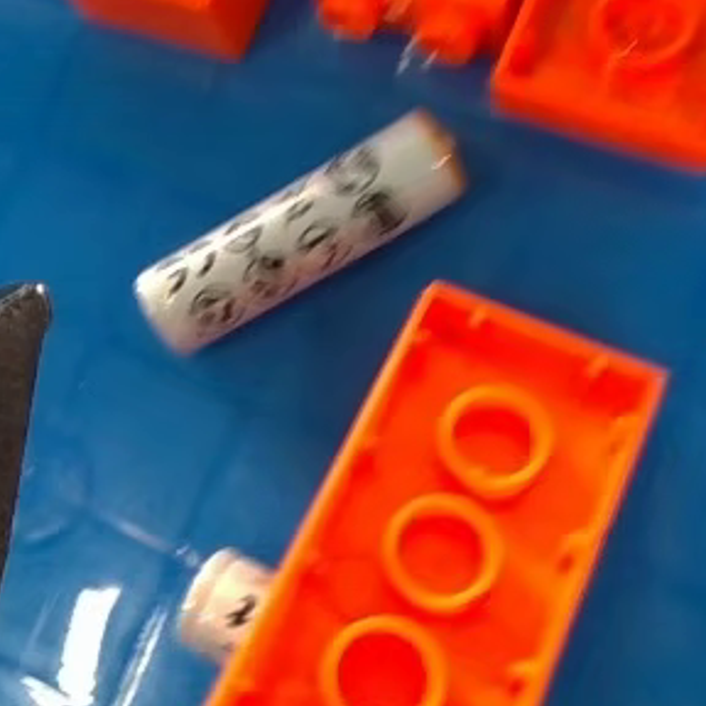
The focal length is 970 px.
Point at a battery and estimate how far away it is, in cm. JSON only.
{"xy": [297, 229], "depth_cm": 13.6}
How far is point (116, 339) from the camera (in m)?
0.147
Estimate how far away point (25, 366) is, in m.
0.098
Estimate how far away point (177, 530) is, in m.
0.136
